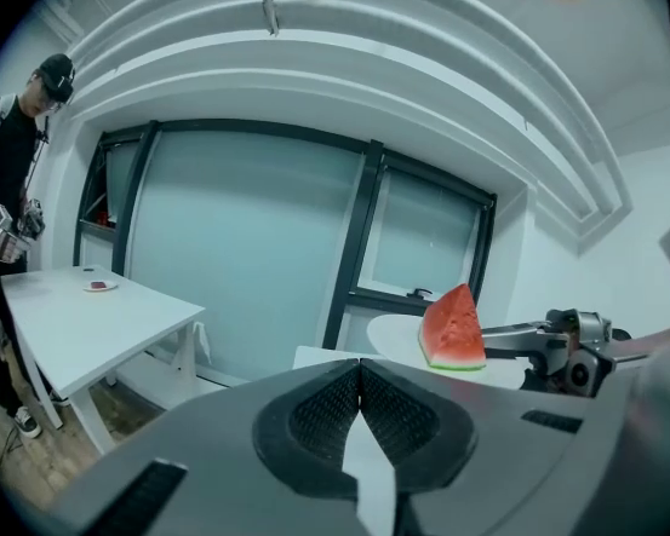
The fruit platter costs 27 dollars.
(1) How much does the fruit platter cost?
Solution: The fruit platter costs 27 dollars.
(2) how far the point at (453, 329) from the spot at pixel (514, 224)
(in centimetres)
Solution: Approximately 120.1 centimeters.
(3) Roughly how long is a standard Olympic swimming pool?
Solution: An Olympic swimming pool is 50 metres long.
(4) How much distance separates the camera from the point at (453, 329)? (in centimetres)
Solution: Somewhere near 12.8 centimeters.
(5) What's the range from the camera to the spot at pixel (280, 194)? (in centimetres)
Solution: It's 100.0 centimeters away.
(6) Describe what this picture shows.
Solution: A wrist camera looks past dark gripper fingers at a wedge of watermelon by a white plate, with another gripper on the right, a white table on the left, and a person in a cap standing beside it.
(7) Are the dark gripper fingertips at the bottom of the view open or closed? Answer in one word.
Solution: Closed
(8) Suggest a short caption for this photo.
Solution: Robot gripper near a cut fruit
